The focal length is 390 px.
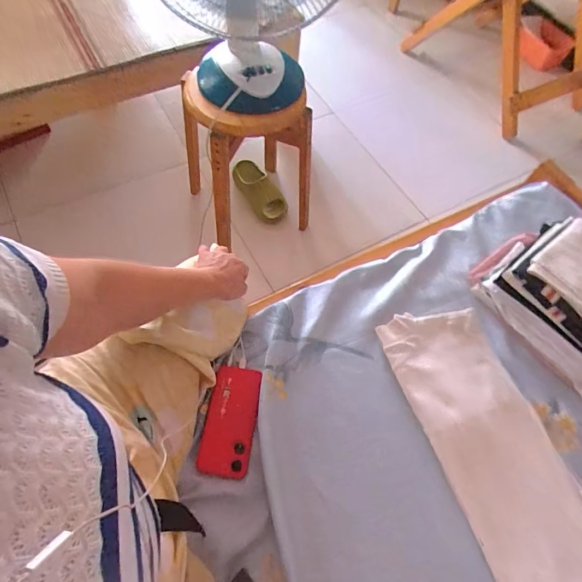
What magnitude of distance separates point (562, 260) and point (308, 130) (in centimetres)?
61.5

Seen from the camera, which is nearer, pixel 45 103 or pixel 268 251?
pixel 45 103

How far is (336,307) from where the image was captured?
734 mm

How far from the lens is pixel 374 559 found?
0.575 metres

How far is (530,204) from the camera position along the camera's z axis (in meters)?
0.854

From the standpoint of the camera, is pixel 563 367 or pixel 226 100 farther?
pixel 226 100

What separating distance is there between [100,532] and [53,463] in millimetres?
62

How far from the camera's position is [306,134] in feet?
3.139

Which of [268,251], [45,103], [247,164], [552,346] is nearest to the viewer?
[552,346]

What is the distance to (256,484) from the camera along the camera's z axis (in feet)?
1.940

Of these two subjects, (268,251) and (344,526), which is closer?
(344,526)

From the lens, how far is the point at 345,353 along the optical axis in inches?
27.51

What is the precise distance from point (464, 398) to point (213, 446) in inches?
16.61

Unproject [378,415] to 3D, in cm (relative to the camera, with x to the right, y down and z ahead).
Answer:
(15.0, 21.4, 66.5)

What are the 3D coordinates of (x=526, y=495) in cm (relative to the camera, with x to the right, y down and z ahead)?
(36.6, 31.8, 60.2)

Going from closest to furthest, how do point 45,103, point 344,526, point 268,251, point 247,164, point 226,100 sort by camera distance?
point 344,526, point 226,100, point 45,103, point 247,164, point 268,251

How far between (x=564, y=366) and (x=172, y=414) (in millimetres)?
664

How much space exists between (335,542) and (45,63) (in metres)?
1.242

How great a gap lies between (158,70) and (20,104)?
37.1cm

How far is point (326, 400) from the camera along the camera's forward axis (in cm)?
66.2

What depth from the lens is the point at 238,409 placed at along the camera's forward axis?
0.631m

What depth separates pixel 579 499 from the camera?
59.5 centimetres

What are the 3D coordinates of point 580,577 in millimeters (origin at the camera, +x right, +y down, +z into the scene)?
(413, 409, 552)
